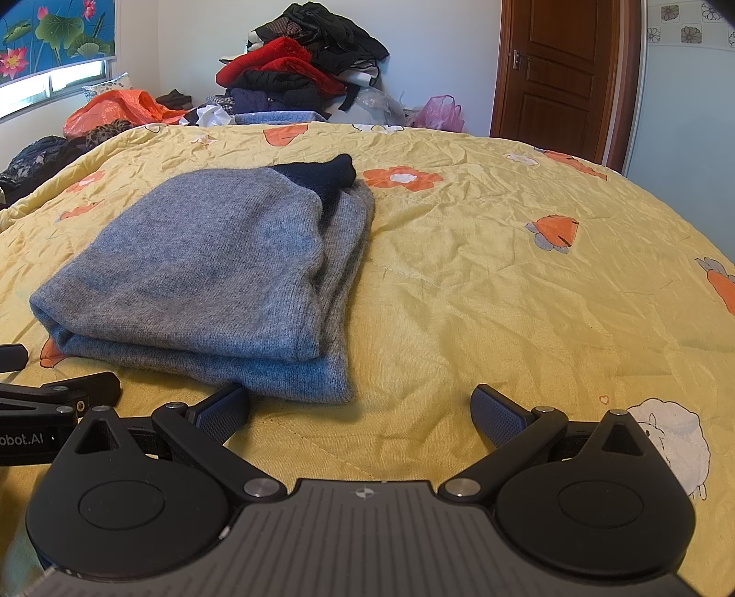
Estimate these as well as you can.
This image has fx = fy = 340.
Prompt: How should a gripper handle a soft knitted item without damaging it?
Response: Grip it gently by an edge and move it slowly so the knit doesn't snag or stretch.

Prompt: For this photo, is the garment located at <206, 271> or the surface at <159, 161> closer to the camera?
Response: The garment located at <206, 271>

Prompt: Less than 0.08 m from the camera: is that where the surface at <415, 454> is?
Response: No

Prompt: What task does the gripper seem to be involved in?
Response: Folding clothes

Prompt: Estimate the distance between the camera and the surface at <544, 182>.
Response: ~0.425 m

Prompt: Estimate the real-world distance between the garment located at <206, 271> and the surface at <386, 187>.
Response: ~0.241 m

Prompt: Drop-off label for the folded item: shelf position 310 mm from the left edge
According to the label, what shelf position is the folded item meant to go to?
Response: It should go to the shelf position 310 mm from the left edge.

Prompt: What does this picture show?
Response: A two-fingered black gripper faces a folded grey knitted item on a yellow patterned bed cover, with piles of clothes and a brown door in the background.

